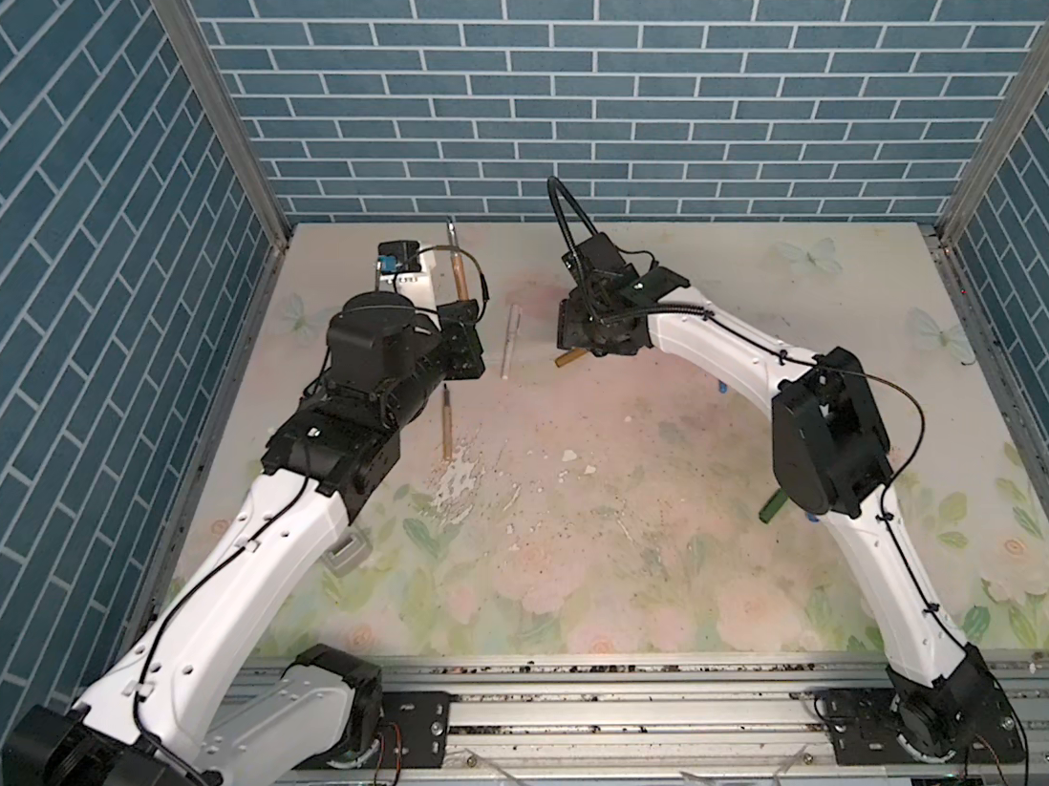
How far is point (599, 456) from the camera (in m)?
0.964
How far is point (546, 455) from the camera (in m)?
0.964
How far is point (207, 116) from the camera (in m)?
1.054
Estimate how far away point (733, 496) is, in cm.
92.9
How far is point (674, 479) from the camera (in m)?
0.948
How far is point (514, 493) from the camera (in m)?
0.929
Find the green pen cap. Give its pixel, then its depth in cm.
(770, 508), 91.1 cm
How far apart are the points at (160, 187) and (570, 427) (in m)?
0.638
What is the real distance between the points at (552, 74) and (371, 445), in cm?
67.2
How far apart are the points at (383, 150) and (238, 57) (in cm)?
24.1
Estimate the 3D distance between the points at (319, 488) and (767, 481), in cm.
62.3
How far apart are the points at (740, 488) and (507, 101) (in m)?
0.656
